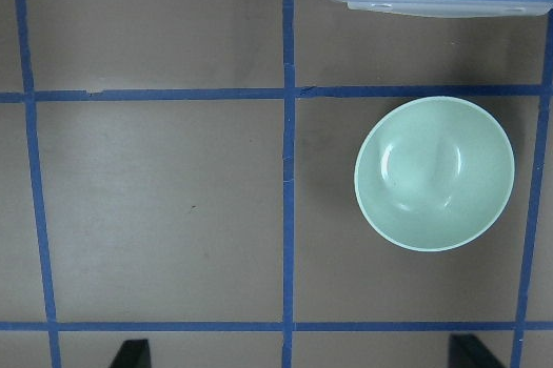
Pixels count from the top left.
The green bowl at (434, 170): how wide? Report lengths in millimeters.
134 millimeters

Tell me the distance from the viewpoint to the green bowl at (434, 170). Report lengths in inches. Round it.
18 inches

